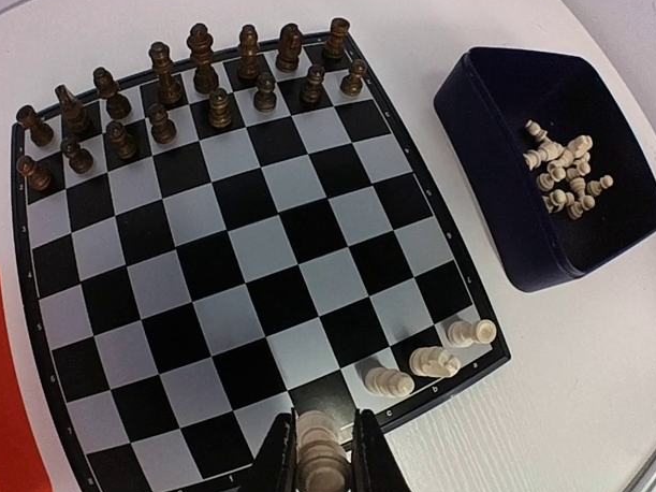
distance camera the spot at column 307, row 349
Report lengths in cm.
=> Estimated at 19.4 cm.
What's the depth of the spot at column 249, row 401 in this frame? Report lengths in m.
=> Roughly 0.181 m.
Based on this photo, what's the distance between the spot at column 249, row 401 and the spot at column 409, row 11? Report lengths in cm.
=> I get 37.2 cm.
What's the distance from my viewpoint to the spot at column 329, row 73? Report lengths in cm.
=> It's 25.0 cm away.
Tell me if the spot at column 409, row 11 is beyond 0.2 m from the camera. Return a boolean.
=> True
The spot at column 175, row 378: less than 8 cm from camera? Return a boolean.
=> False
